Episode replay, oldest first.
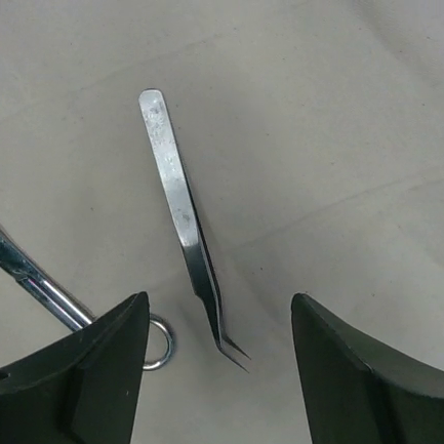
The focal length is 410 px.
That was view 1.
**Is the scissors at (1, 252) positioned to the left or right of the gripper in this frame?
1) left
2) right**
1

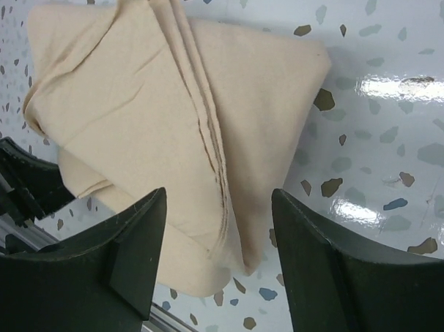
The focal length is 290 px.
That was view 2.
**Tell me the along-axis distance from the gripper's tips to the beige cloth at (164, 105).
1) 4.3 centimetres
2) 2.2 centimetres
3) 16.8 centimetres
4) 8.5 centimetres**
4

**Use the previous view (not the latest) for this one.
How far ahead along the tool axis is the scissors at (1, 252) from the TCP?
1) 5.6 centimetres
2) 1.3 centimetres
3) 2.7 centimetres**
3

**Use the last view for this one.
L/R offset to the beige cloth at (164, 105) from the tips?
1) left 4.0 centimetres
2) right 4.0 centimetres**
1

